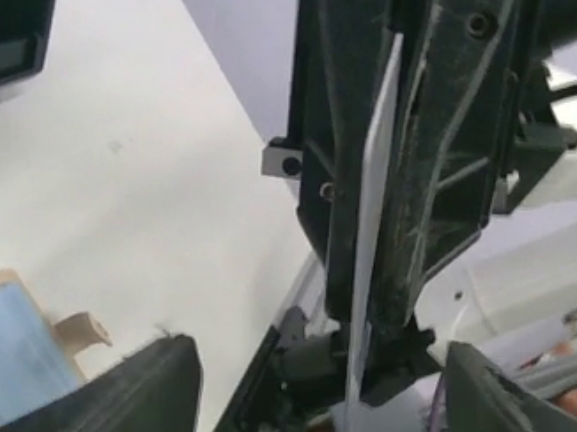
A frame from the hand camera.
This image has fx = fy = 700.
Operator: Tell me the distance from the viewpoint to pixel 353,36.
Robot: Somewhere near 17.2 centimeters.
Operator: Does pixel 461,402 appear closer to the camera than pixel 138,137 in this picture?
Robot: Yes.
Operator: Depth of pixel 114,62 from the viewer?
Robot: It's roughly 60.1 centimeters from the lens.
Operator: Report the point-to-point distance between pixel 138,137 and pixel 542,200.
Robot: Straight line: 34.3 centimeters.
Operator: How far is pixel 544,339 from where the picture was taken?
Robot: 87.3 centimeters, roughly.
